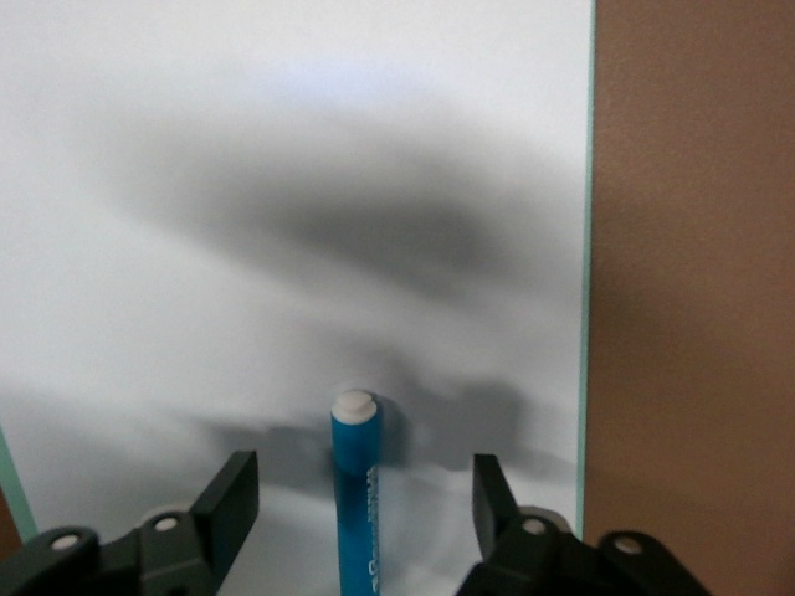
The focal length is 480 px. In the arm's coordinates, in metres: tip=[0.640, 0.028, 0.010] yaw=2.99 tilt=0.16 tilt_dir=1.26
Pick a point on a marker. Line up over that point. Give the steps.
Marker: pixel (354, 497)
Spot straight below the gripper: (368, 475)
Gap right in the image ≈ -0.005 m
Gap up in the image ≈ -0.007 m
Image right, in the arm's axes = (cos(yaw), sin(yaw)) = (cos(2.99), sin(2.99)) = (-0.989, 0.151)
Image up, in the arm's axes = (-sin(yaw), cos(yaw)) = (-0.151, -0.989)
Move = gap right × image right + gap up × image up = -0.005 × (-0.989, 0.151) + (-0.007) × (-0.151, -0.989) = (0.006, 0.006) m
Target = tip + move = (0.640, 0.028) + (0.006, 0.006) = (0.646, 0.034) m
Distance to move = √(0.006² + 0.006²) = 0.008 m
Lined up to begin with (within 0.02 m)? 0.008 < 0.02, so yes
